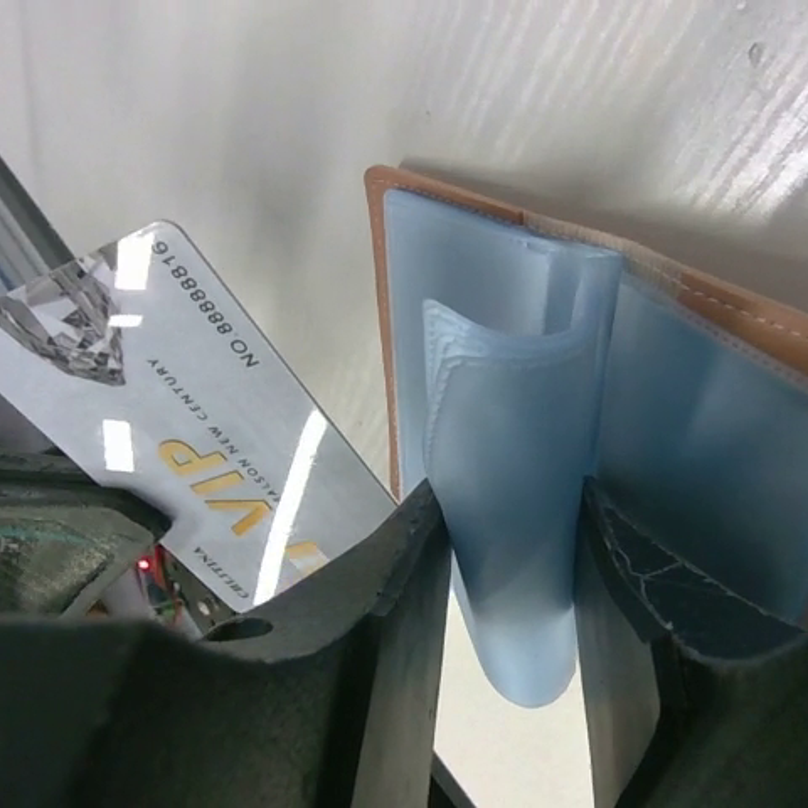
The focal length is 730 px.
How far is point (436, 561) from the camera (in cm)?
12.0
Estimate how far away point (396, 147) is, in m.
0.18
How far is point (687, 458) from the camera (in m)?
0.15
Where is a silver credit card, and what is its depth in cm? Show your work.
Pixel: (123, 352)
Endpoints: (94, 478), (268, 342)
Span in the image = √((268 − 94)² + (478 − 342)²) = 221 px
Real span ≈ 4.8 cm
Distance from the camera = focal length × real span / span in the image = 730 × 4.8 / 221 = 15.9 cm
